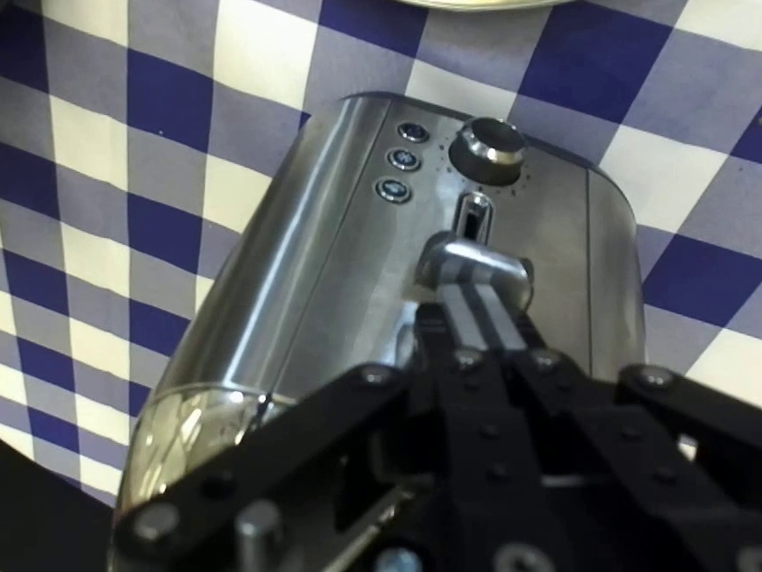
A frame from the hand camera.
From the viewpoint of this photo, the lever at pixel (486, 253) is 0.185 m away.
The 3D distance between the narrow groove at pixel (473, 218) and the round knob at pixel (487, 150) comes to 0.028 m.
To grasp the round knob at pixel (487, 150), the gripper must open about 0.025 m.
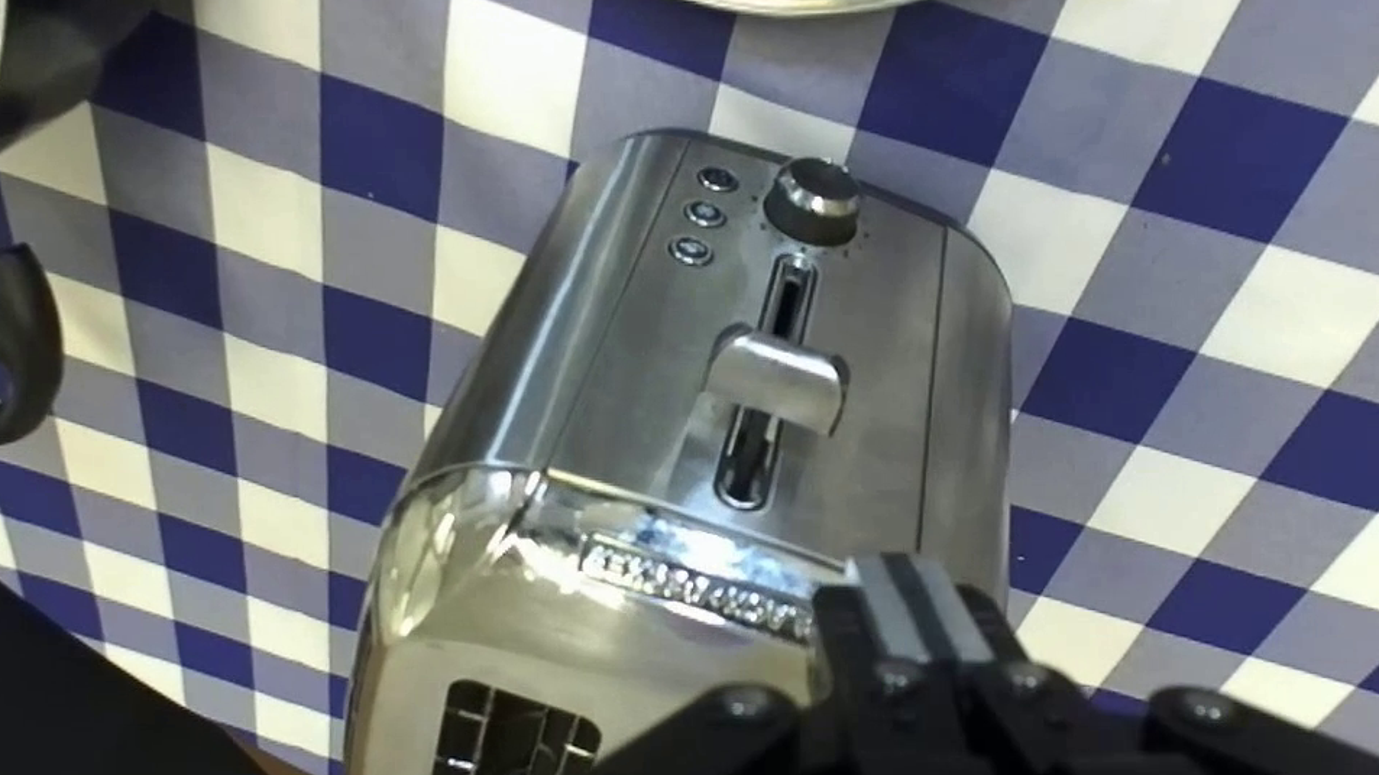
From the viewpoint of this photo, the toaster lever at pixel (780, 378) is 0.222 m away.
To grasp the toaster lever at pixel (780, 378), the gripper must open about 0.015 m.
